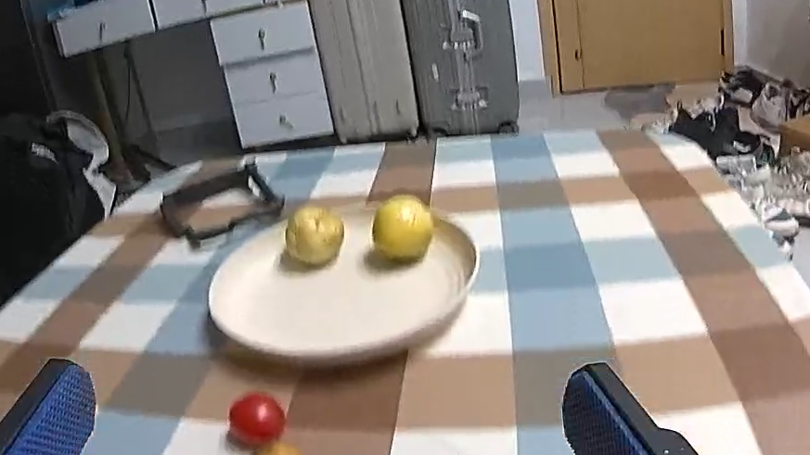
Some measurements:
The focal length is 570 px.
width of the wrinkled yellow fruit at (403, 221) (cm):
5
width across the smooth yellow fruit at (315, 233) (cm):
5
